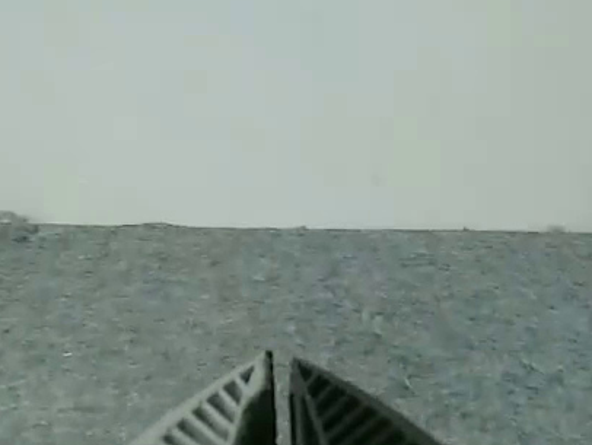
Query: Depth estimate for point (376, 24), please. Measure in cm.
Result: Around 43.7 cm.
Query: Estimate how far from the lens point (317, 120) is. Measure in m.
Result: Around 0.474 m.
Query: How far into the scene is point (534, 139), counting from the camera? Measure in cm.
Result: Around 47.8 cm.
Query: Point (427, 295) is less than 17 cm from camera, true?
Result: No.
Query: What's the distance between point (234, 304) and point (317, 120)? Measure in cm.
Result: Around 15.8 cm.
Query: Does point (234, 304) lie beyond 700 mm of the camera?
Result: No.
